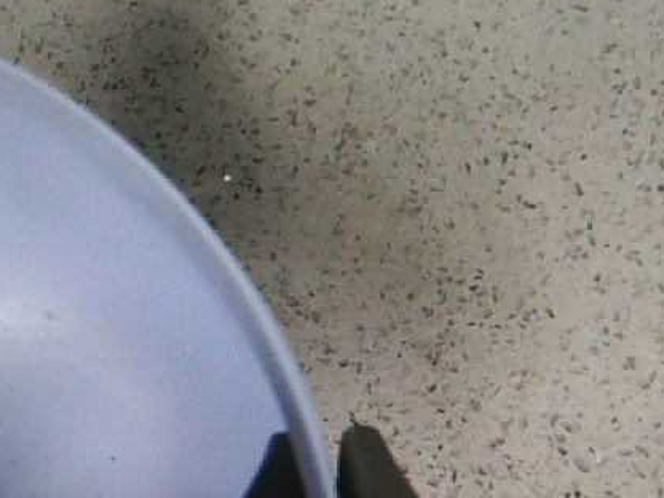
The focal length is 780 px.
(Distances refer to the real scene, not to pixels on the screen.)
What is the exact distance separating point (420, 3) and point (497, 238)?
2.76 inches

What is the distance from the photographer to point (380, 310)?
0.687 feet

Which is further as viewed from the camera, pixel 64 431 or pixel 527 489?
pixel 527 489

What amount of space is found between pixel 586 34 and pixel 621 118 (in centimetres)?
2.5

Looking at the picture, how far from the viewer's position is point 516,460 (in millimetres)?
198

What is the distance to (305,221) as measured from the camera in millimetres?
217

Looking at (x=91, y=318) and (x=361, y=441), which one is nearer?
(x=361, y=441)

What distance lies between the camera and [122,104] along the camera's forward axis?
9.16 inches

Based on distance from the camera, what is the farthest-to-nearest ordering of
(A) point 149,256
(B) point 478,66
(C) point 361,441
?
(B) point 478,66 > (A) point 149,256 > (C) point 361,441

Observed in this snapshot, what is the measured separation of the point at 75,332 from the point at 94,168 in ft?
0.138

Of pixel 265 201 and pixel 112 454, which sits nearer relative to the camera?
pixel 112 454

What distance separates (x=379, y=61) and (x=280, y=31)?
0.101ft

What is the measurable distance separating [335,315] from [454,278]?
33 millimetres

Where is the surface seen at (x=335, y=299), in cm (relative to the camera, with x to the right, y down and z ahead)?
(0.1, 1.4, 21.2)

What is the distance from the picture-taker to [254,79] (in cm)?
22.7

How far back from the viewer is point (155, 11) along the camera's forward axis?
0.776 feet

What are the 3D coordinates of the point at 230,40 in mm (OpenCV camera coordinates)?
(-30, -61, 231)

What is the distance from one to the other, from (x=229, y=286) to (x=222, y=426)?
43 millimetres

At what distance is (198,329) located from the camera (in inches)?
5.79

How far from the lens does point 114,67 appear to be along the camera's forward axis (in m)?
0.235

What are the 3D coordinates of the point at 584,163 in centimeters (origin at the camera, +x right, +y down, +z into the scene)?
(6.7, -2.2, 20.8)

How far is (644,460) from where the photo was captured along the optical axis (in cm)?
19.3

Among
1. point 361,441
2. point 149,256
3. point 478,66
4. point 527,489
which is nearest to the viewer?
point 361,441
